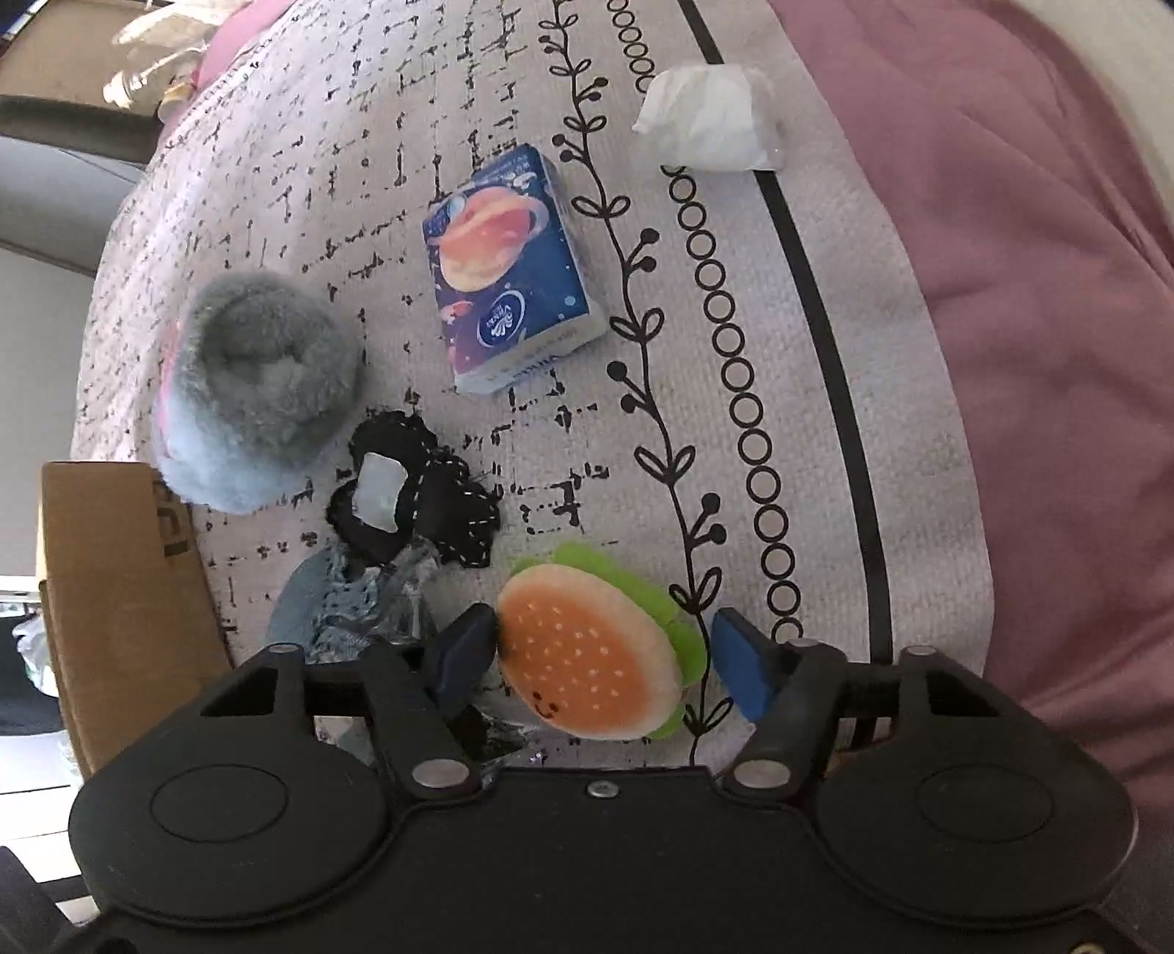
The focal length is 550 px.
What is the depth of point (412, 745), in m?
0.060
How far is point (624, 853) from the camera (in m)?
0.045
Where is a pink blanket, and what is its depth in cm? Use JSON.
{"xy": [1028, 330], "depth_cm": 10.6}
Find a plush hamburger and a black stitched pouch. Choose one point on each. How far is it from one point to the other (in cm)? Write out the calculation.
Plush hamburger: at (591, 652), depth ~ 11.7 cm
Black stitched pouch: at (414, 505), depth ~ 17.0 cm
Gap in the image plane ~ 6.6 cm
Depth gap = 17.0 - 11.7 = 5.3 cm
Straight-line distance = sqrt(gap in the image plane**2 + depth gap**2) = sqrt(6.6**2 + 5.3**2) = 8.5 cm
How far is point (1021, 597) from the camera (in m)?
0.110
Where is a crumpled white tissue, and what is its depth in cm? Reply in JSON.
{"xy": [708, 118], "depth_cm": 13.3}
